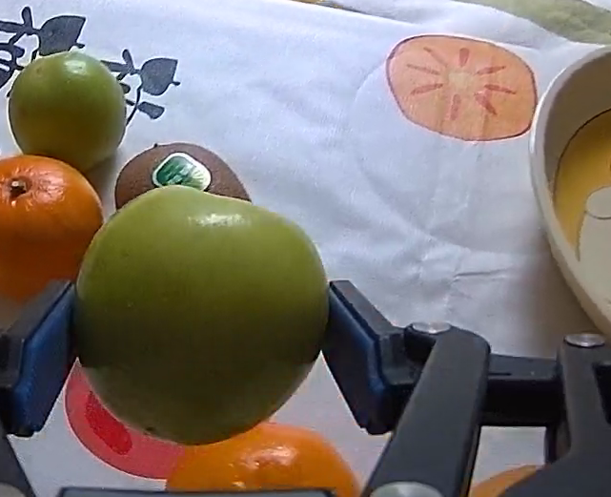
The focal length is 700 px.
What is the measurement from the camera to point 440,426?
0.08m

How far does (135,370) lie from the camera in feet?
0.40

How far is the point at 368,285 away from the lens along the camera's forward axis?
0.29m

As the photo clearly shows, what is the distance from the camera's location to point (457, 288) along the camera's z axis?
0.941 feet

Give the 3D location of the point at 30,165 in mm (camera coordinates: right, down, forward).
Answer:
(-104, -30, 256)

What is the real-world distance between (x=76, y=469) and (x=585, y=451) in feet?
0.68

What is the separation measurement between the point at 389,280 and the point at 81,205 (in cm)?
12.5

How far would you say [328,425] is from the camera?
25.3cm

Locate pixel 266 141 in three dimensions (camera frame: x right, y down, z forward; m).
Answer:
(-0.018, -0.049, 0.327)

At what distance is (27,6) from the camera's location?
0.37m

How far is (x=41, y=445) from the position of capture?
0.24 m

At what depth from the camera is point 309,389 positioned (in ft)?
0.85

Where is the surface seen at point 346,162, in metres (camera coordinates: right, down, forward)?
(0.019, -0.038, 0.321)

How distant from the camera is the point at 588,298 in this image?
0.25 m

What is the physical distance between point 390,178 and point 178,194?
0.20m

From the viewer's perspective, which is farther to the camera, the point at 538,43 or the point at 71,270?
the point at 538,43

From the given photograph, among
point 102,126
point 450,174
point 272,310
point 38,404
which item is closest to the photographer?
point 38,404

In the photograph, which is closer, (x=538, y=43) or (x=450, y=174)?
(x=450, y=174)

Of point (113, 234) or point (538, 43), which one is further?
point (538, 43)

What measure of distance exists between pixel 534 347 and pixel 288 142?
0.473ft

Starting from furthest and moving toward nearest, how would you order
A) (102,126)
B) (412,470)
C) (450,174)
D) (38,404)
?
(450,174)
(102,126)
(38,404)
(412,470)

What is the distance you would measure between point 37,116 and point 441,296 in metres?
0.18

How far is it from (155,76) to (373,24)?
0.12m
